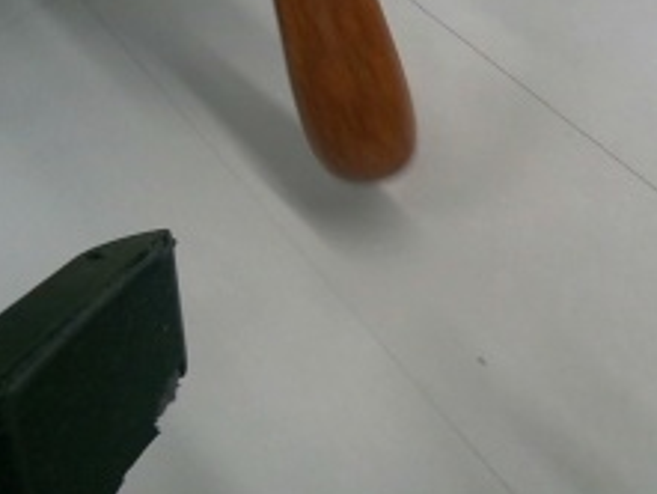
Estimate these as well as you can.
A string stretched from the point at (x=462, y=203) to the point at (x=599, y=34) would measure 8.3 cm.
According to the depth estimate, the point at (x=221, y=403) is 18.8 cm from the camera.
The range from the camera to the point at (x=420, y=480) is 16.6 cm.
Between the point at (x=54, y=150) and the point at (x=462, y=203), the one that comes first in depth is the point at (x=462, y=203).
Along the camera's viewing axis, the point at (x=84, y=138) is 24.3 cm out.
